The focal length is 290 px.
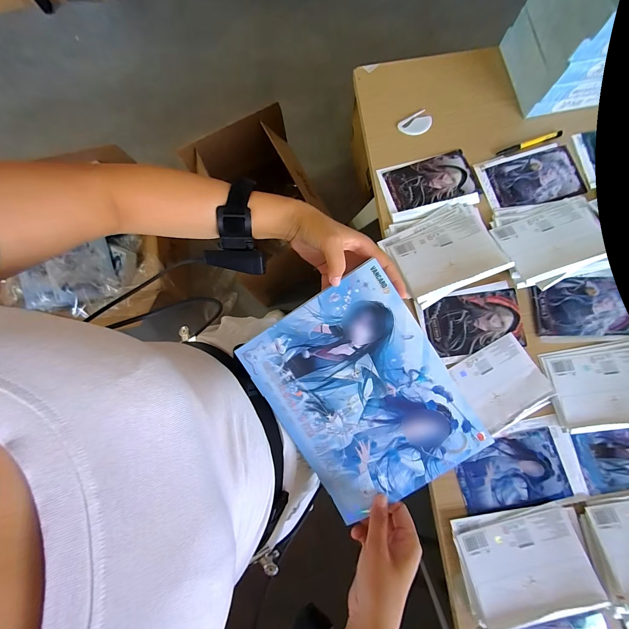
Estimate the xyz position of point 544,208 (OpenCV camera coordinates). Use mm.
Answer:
(449, -207, 568)

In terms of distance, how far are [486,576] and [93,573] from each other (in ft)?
1.81

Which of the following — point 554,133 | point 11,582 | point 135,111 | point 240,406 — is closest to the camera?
point 11,582

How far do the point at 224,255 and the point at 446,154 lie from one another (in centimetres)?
53.1

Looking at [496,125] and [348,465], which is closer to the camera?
[348,465]

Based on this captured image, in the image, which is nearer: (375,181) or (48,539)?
(48,539)

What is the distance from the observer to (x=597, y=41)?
0.47 metres

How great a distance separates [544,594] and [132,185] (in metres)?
0.76

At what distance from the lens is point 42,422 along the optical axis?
0.454ft

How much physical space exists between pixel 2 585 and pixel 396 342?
299mm

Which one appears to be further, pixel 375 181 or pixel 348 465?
pixel 375 181

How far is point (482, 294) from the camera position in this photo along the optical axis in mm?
539

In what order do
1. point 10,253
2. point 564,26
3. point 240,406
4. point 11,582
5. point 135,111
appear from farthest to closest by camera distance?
point 135,111, point 564,26, point 240,406, point 10,253, point 11,582

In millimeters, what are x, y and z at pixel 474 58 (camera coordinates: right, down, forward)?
(348, -557, 632)

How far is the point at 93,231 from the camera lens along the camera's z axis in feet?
0.84

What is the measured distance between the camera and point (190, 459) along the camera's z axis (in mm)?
178

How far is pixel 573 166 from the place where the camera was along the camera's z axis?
23.28 inches

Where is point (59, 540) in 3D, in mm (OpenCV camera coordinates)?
(-111, 99, 127)

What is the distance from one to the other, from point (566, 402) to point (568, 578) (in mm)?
257

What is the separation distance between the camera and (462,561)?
45.0cm

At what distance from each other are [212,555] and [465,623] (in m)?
0.53

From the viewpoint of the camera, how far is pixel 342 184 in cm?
130.3

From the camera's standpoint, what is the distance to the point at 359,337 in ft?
1.03
